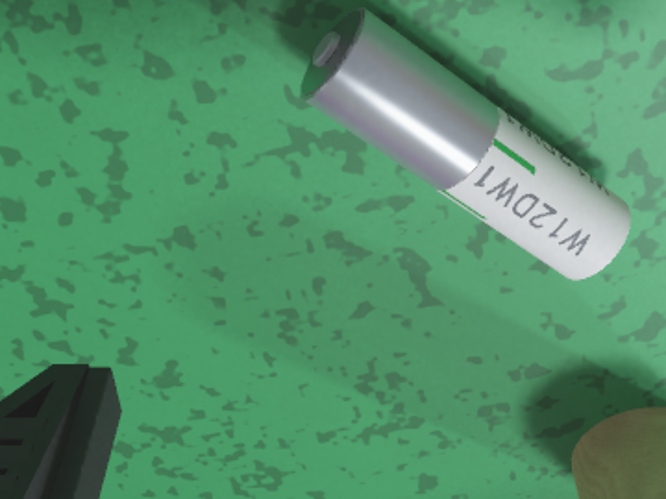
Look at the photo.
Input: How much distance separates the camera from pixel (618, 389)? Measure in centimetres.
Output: 17.1
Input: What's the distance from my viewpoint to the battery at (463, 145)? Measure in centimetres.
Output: 12.4
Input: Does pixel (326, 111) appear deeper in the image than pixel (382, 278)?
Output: no
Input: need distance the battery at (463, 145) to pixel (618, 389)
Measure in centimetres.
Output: 7.1
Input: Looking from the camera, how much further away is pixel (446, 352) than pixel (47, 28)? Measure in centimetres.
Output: 3.6
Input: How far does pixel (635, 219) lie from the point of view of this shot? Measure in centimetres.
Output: 14.7
